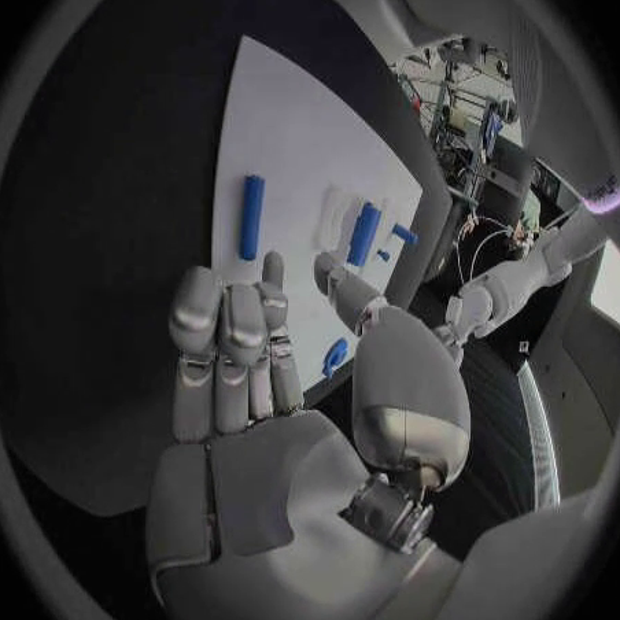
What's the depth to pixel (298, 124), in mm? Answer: 120 mm.
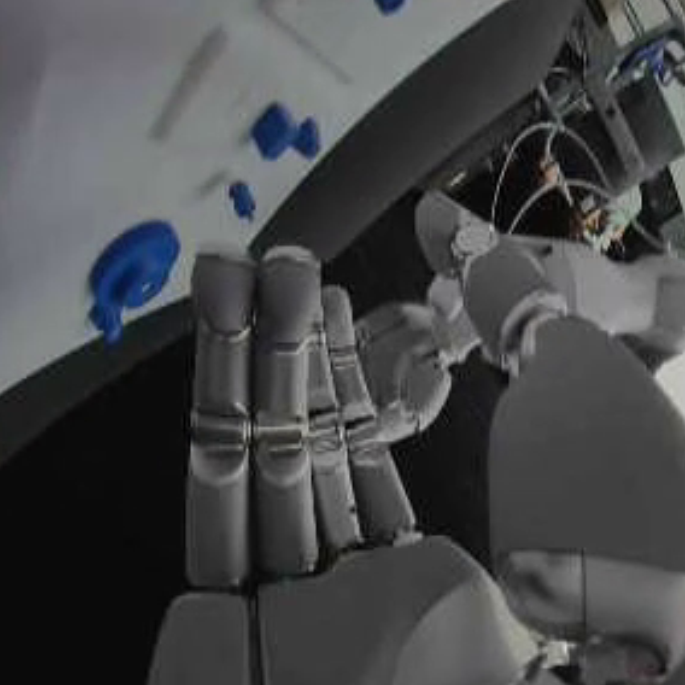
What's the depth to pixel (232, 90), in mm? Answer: 139 mm.
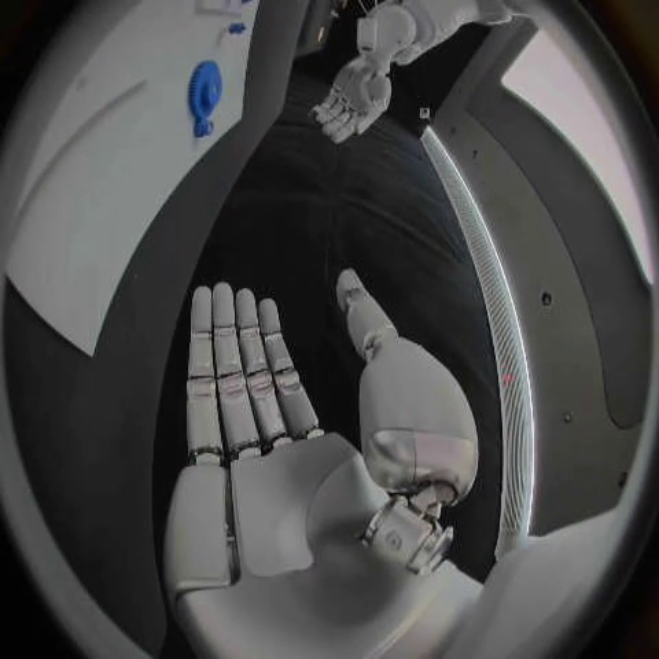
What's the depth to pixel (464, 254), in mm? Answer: 1132 mm.
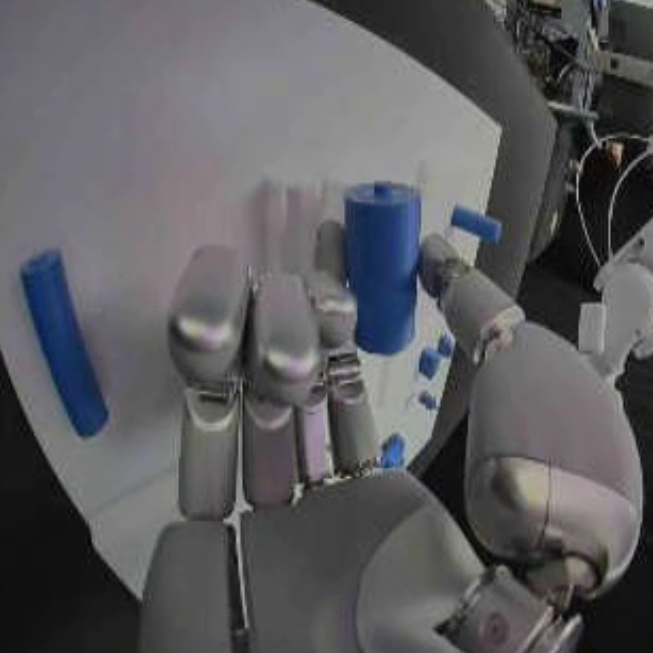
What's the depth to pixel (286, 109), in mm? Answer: 107 mm.
